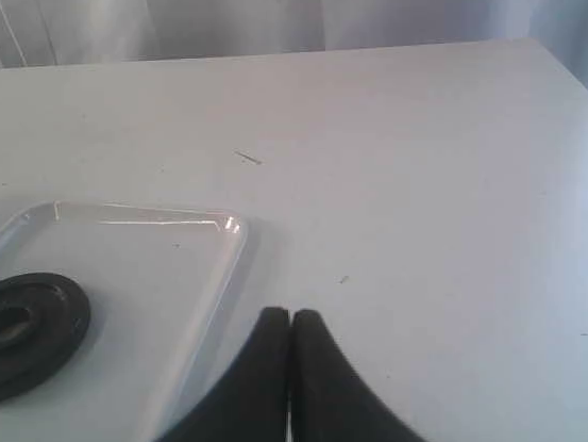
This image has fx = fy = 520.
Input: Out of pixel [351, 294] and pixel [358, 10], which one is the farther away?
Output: Pixel [358, 10] is further away.
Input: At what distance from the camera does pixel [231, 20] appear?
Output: Looks like 713mm.
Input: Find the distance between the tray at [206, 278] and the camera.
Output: The depth is 359mm.
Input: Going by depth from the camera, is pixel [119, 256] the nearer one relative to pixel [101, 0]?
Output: yes
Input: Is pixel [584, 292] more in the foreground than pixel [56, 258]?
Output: yes
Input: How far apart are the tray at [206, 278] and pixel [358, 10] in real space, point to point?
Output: About 477mm, straight-line.
